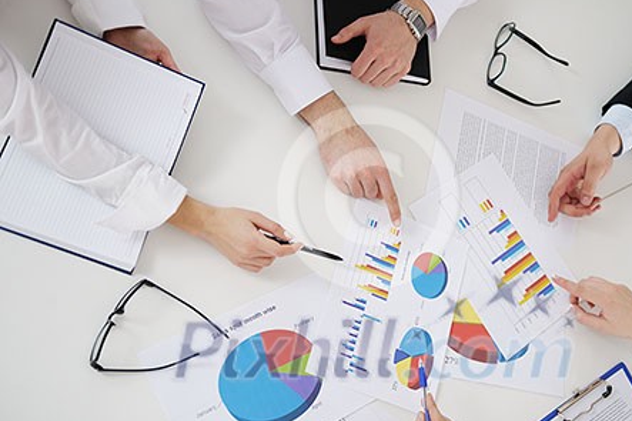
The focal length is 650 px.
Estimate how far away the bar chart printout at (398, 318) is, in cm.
109.2
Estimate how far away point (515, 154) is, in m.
1.255
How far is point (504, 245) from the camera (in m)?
1.184
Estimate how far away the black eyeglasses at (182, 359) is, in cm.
97.1
